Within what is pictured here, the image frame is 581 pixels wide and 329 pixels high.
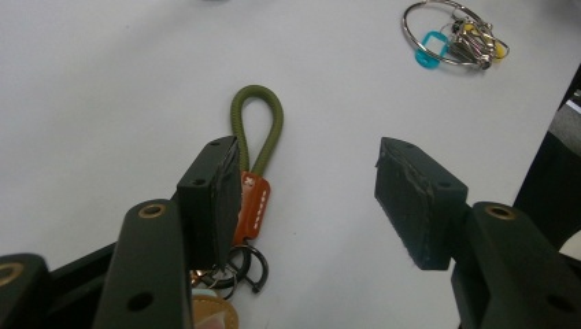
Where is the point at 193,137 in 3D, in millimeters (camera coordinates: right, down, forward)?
(-57, -16, 175)

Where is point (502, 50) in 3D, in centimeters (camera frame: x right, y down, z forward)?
(19.7, -10.7, 27.5)

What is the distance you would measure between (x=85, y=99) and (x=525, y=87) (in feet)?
1.13

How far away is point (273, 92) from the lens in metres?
0.20

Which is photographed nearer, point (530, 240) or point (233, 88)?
point (530, 240)

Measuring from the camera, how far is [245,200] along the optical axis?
157 millimetres

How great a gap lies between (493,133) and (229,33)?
216 mm

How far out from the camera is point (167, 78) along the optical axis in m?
0.19

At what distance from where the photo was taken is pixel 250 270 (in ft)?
0.50

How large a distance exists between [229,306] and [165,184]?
7.2 cm

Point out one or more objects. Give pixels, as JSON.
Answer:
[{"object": "olive cord loop keychain", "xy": [259, 130]}, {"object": "metal key ring", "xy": [452, 34]}]

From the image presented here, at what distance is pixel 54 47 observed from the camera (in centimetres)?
17.9

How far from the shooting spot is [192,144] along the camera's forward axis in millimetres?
173

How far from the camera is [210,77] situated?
195 millimetres

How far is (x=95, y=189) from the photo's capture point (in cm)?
15.1

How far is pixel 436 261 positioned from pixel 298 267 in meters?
0.09

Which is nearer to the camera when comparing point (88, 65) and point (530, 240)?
point (530, 240)

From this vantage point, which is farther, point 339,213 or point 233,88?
point 233,88
